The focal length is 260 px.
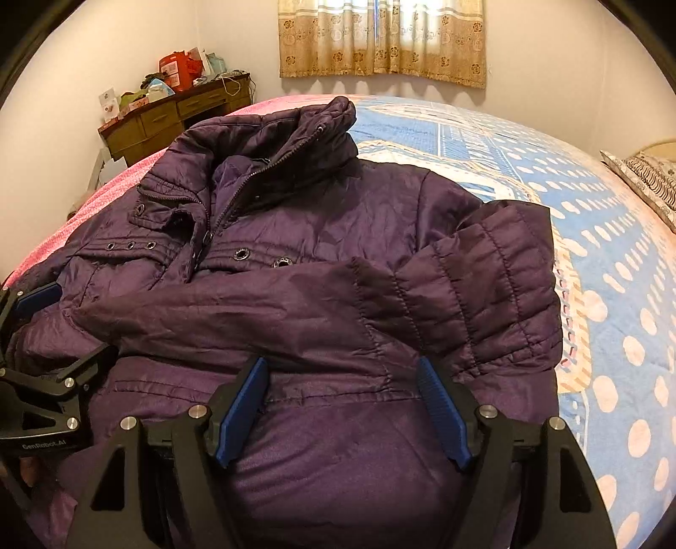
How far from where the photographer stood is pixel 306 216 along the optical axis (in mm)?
164

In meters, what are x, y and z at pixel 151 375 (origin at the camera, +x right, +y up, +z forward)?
(-0.089, -0.040, 0.094)

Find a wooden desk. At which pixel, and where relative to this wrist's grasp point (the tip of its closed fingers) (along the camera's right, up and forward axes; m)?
[177, 113], offset (-0.975, 1.094, 0.922)

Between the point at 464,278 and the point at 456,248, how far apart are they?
1.5 cm

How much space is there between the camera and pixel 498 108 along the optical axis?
1.157 metres

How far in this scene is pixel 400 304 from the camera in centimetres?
10.1

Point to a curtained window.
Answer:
[380, 38]

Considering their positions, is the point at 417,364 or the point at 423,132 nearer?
the point at 417,364

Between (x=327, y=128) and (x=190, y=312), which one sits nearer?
(x=190, y=312)

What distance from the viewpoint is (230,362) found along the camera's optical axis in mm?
99

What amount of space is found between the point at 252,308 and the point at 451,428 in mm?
85

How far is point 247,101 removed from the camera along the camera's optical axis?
1.544 metres

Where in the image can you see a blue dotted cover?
(592, 236)

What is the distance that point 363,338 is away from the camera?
4.06 inches

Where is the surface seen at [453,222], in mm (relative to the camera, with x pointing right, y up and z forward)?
(71, 43, 149)

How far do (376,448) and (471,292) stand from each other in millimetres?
71

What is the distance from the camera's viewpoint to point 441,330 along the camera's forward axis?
10.0cm

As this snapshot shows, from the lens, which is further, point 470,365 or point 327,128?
point 327,128

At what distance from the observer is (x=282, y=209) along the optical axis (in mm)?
171

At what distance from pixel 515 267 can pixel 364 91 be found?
1896 mm
